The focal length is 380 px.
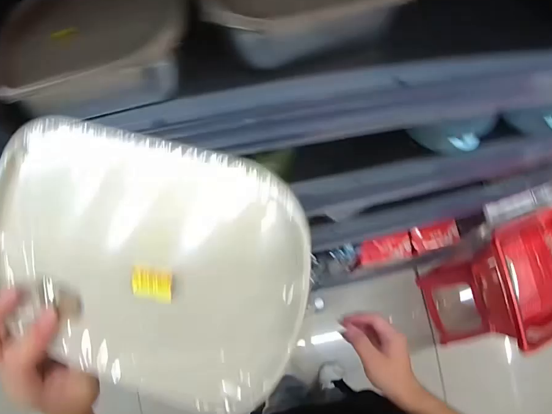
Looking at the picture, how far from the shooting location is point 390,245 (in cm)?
114.6

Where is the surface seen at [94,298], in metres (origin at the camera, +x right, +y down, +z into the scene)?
(-0.096, 0.052, 0.183)

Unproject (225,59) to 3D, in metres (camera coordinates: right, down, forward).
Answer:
(-0.043, -0.126, 0.304)

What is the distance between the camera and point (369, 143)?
0.522m

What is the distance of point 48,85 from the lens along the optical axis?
0.801 ft

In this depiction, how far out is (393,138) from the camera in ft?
1.719

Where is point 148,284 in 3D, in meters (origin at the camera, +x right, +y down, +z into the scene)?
(-0.063, 0.040, 0.180)

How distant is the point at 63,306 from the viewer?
0.183m

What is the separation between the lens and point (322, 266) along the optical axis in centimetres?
105.8

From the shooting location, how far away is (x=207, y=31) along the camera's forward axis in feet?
0.906

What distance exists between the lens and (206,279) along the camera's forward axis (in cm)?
17.7

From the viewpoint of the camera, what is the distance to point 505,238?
38.95 inches
